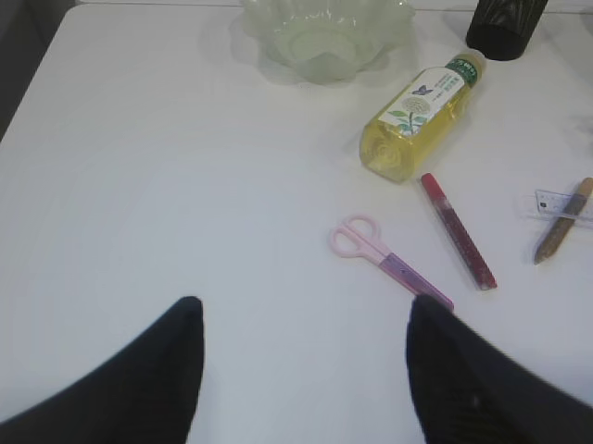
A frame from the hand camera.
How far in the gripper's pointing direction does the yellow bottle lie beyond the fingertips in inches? 13.7 inches
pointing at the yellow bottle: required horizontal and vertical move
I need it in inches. right by 4.4 inches, then up by 0.0 inches
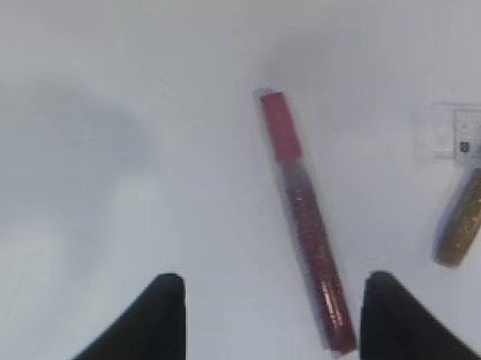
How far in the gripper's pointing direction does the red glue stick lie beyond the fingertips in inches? 5.4 inches
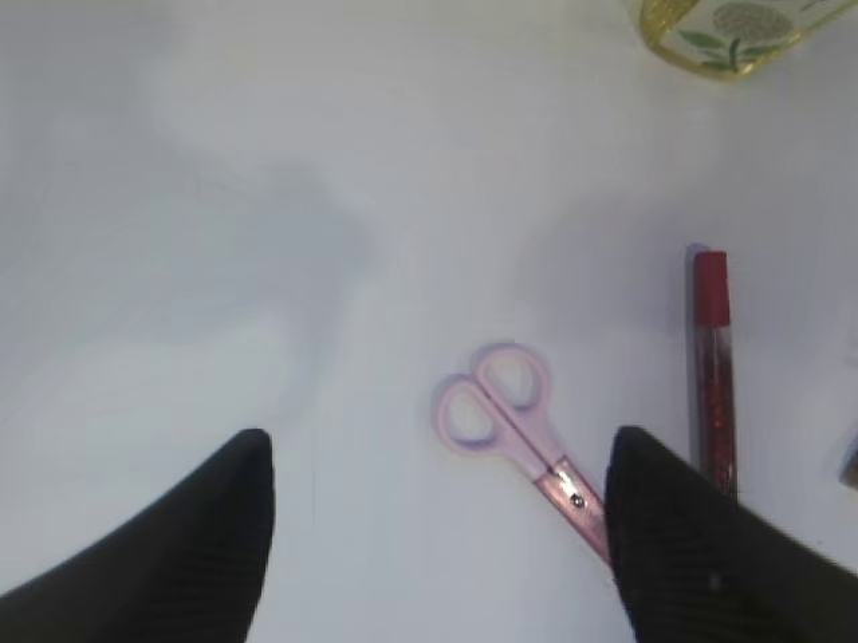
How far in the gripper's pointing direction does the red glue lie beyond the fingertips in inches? 5.9 inches
